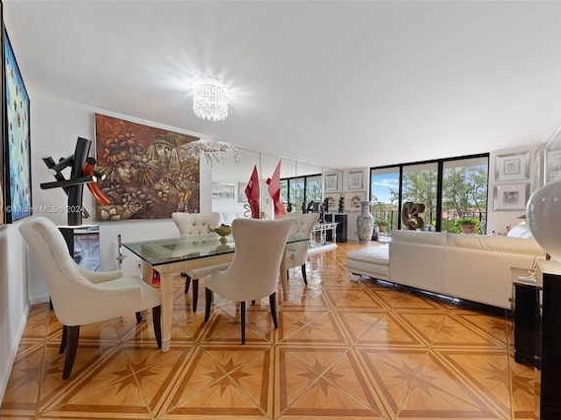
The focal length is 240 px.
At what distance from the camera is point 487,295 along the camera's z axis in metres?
2.35

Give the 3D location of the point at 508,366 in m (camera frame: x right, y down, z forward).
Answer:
(1.54, 1.06, 1.64)

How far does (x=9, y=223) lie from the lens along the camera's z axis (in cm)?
143

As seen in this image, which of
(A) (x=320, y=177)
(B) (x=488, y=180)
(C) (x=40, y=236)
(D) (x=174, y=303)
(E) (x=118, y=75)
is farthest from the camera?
(A) (x=320, y=177)

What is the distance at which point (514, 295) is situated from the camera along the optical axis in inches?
67.7

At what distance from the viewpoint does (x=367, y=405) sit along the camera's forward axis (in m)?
1.29

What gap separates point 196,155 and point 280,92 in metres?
1.20

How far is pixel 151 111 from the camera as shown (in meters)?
2.99

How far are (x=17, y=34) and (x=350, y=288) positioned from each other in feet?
12.9

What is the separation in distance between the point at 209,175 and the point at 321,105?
7.50ft

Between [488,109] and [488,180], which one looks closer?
[488,109]

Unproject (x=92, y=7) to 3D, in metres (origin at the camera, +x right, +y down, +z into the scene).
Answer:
(-1.17, -1.26, 1.42)

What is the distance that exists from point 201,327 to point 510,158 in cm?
654

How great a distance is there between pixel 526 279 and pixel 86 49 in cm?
366

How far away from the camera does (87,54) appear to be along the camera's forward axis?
1.86 meters

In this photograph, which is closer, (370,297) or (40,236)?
(40,236)

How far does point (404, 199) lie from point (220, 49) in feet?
20.8

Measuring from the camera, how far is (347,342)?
189cm

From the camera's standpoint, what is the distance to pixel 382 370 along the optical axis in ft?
5.17

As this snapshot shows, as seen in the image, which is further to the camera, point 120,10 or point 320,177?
point 320,177

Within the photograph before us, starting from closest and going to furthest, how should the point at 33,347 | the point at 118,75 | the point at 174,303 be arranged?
1. the point at 33,347
2. the point at 118,75
3. the point at 174,303

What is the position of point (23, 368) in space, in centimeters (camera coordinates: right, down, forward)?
(-170, 105, 151)

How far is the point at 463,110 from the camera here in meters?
3.02
